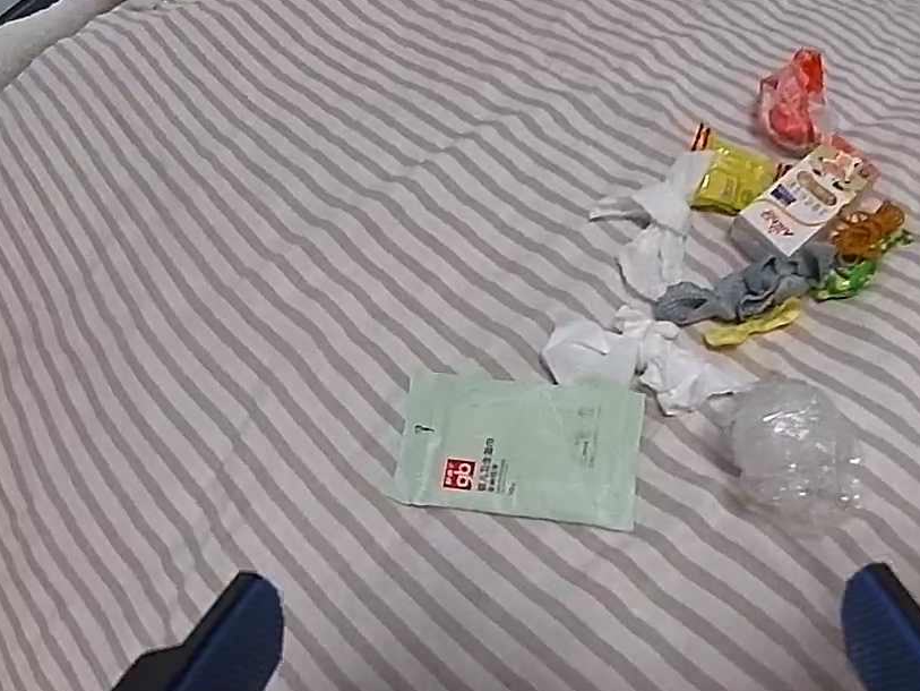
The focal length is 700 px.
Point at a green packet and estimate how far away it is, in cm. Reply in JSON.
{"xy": [514, 448], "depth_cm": 42.3}
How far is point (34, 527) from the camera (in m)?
0.39
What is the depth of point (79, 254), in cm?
50.5
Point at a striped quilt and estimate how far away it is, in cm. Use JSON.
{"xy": [112, 366], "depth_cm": 45.6}
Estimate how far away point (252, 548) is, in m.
0.39
